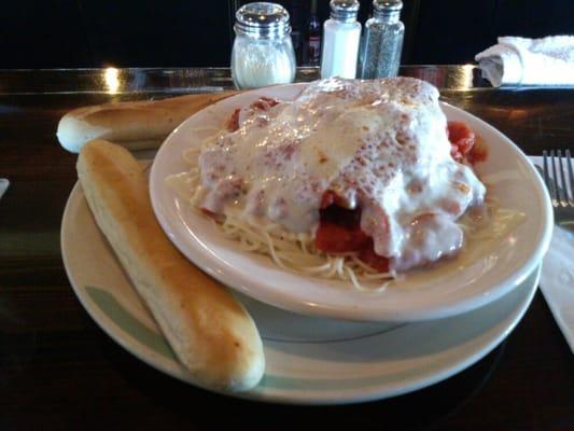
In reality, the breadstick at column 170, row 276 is 36mm wide.
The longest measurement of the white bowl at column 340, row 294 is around 241mm.
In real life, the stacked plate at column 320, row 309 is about 280mm long.
